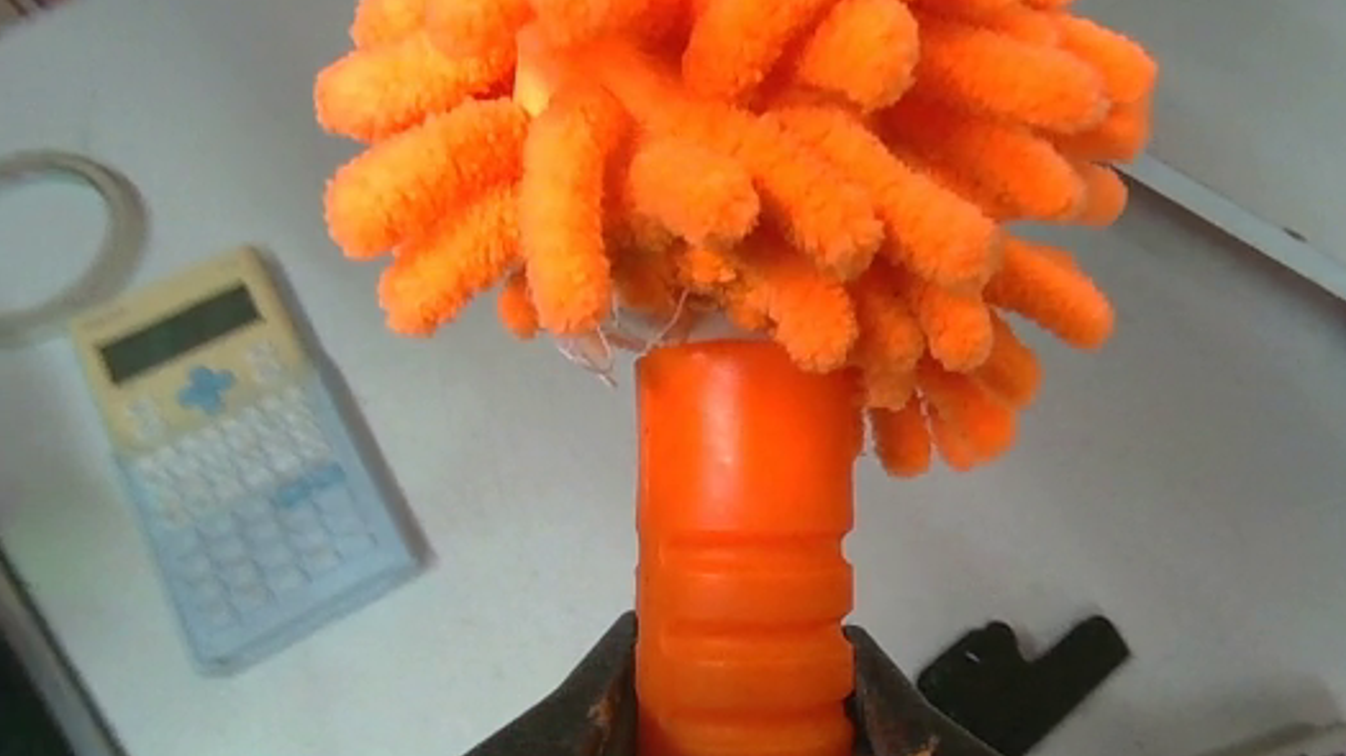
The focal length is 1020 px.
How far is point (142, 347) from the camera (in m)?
0.388
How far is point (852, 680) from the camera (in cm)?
11.2
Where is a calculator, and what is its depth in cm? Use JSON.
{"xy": [270, 524], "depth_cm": 35.8}
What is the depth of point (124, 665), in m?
0.354
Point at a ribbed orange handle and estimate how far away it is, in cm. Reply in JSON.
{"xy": [749, 442], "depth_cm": 10.2}
